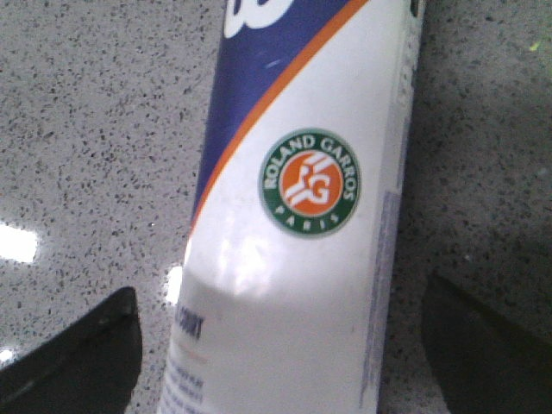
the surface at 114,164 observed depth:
20.1 cm
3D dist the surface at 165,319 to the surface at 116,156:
7.9 cm
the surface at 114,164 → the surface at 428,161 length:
14.1 cm
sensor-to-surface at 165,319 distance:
18.6 cm
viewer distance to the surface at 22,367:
7.7 cm
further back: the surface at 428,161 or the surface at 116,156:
The surface at 116,156
